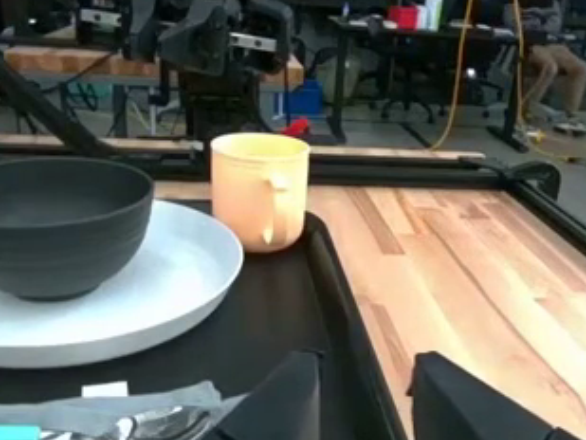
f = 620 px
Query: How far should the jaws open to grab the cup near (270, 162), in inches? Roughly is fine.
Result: 3 in.
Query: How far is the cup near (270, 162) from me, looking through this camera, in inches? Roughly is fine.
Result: 19 in.
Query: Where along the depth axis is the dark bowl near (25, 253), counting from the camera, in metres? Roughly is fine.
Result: 0.37 m.
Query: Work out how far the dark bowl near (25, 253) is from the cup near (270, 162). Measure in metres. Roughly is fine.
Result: 0.20 m.
